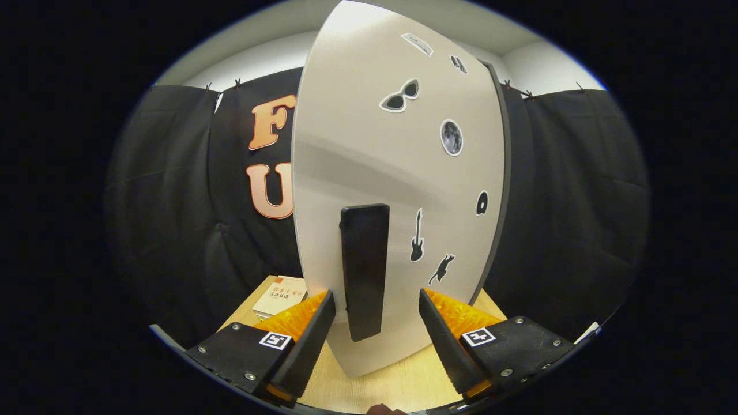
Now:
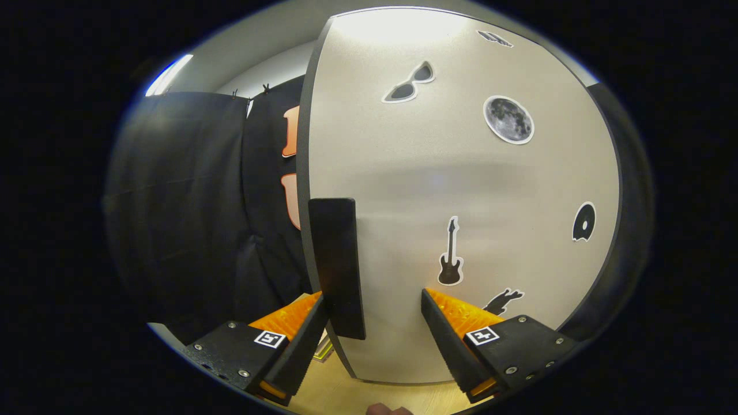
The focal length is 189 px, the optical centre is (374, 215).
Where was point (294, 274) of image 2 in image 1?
[257, 260]
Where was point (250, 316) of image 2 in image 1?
[221, 302]
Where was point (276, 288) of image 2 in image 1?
[242, 274]
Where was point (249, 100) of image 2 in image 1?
[219, 94]
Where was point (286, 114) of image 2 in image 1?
[254, 109]
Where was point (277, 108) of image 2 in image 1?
[245, 103]
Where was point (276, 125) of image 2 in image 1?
[243, 119]
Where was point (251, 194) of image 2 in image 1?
[216, 184]
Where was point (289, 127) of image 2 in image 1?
[257, 122]
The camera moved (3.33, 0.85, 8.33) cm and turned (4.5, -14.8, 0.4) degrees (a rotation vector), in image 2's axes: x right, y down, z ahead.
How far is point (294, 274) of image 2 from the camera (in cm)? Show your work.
Same point in image 1: (257, 260)
Lens distortion: too large to triangulate
Depth by eye ≈ 93.3 cm
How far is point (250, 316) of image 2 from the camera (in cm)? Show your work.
Same point in image 1: (221, 302)
Lens distortion: too large to triangulate
Depth by eye ≈ 76.1 cm
